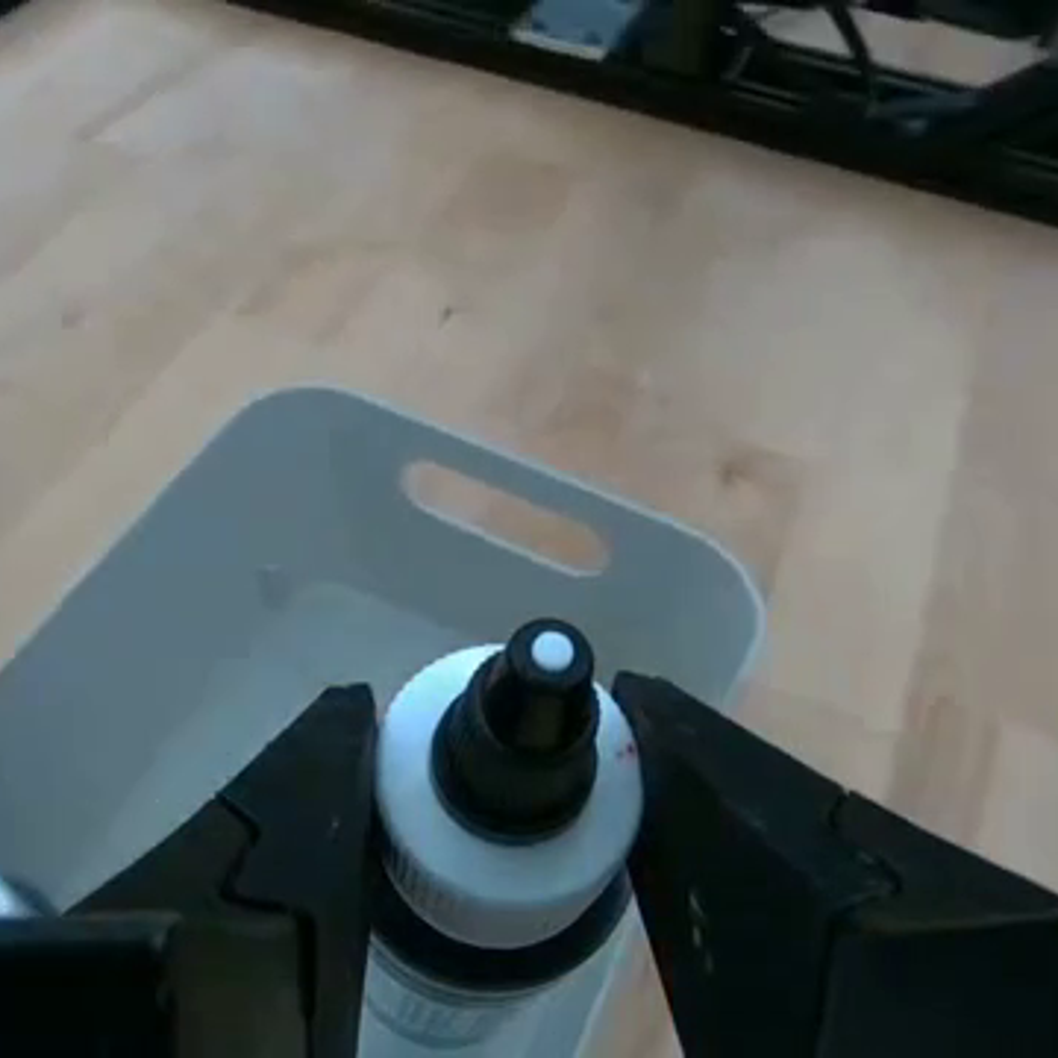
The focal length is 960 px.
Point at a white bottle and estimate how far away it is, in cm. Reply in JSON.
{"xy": [512, 794], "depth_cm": 8.2}
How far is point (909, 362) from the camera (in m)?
0.389
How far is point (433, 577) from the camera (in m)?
0.280
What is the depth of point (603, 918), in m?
0.094
